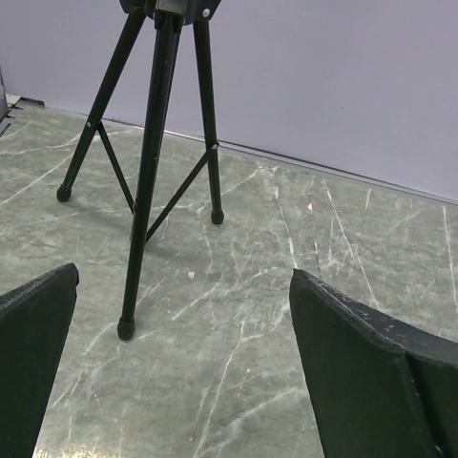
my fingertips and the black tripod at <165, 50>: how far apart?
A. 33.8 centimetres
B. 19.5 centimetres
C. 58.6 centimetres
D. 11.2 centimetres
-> B
